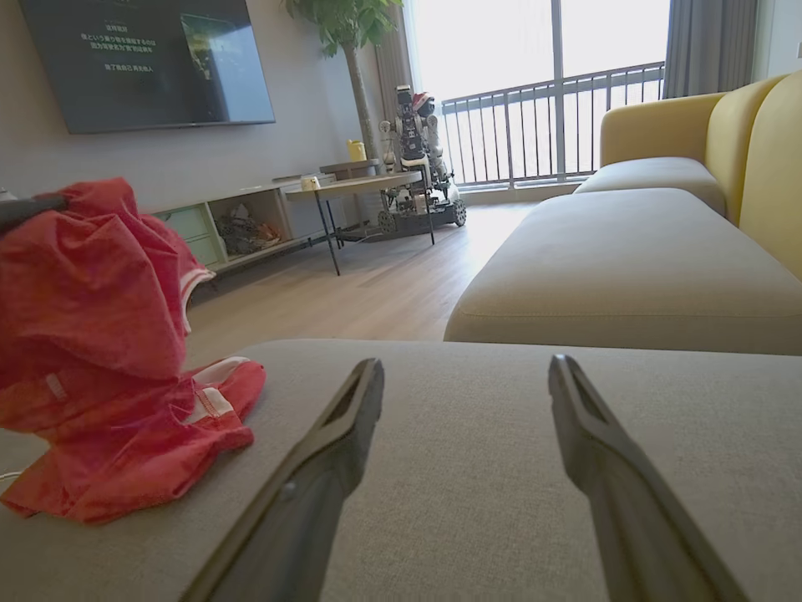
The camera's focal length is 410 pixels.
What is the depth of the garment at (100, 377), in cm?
29.7
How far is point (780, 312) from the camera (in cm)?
56.0
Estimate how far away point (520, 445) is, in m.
0.29
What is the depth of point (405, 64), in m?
3.71
